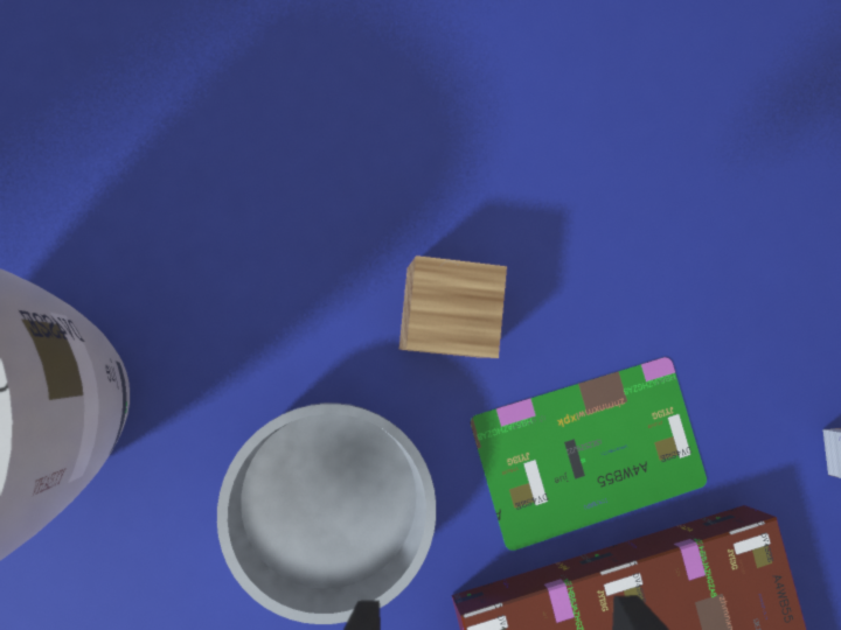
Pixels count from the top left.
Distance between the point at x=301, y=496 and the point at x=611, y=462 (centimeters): 12.1
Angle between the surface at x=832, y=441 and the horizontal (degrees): 90
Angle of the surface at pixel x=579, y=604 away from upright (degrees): 90
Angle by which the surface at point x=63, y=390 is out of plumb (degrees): 2
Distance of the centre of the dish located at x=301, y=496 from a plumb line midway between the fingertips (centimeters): 3.1
